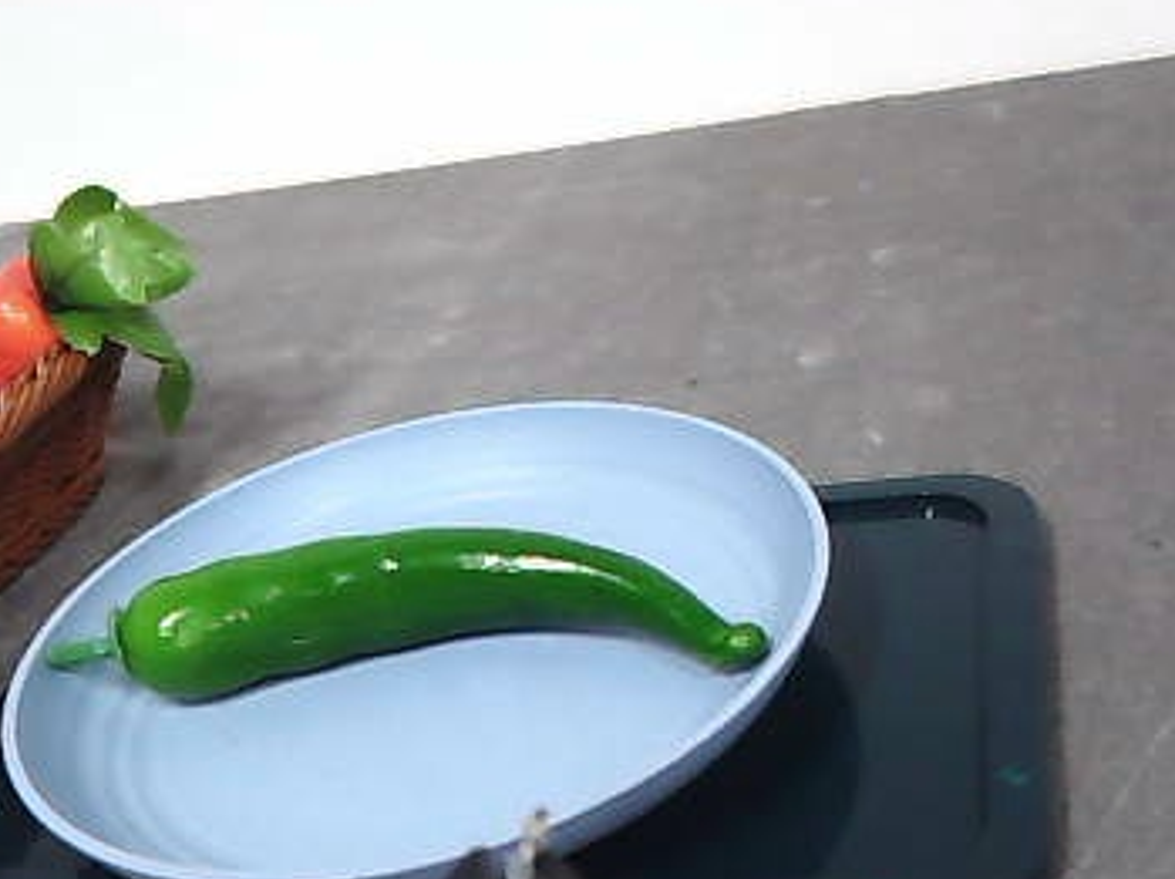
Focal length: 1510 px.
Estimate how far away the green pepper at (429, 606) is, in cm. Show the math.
Physical span ≈ 14.4 cm
Edges: (111, 625), (692, 592)
Span in the image = √((692 - 111)² + (625 - 592)²) = 582 px
Distance = focal length × physical span / span in the image = 1510 × 14.4 / 582 = 37.4 cm
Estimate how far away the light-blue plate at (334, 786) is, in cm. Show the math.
Physical span ≈ 18.8 cm
Edges: (16, 787), (823, 524)
Span in the image = √((823 - 16)² + (787 - 524)²) = 849 px
Distance = focal length × physical span / span in the image = 1510 × 18.8 / 849 = 33.4 cm
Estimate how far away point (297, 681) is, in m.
0.387
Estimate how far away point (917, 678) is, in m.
0.339
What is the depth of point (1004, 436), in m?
0.427
